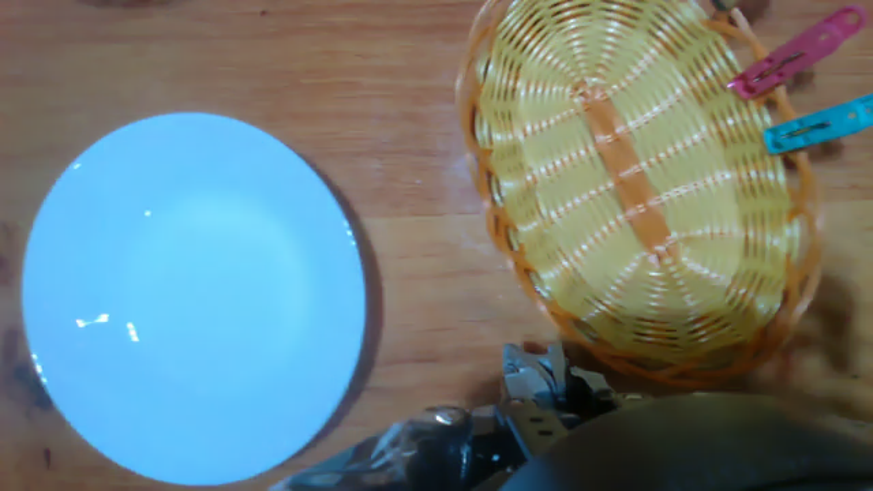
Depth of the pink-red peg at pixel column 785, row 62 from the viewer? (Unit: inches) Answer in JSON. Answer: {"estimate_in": 11.2}
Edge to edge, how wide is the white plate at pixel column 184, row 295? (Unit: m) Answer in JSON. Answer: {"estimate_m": 0.195}
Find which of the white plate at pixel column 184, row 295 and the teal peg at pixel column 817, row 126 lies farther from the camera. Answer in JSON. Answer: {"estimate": "white plate"}
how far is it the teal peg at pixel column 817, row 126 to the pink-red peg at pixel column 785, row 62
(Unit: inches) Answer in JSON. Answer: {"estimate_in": 1.3}
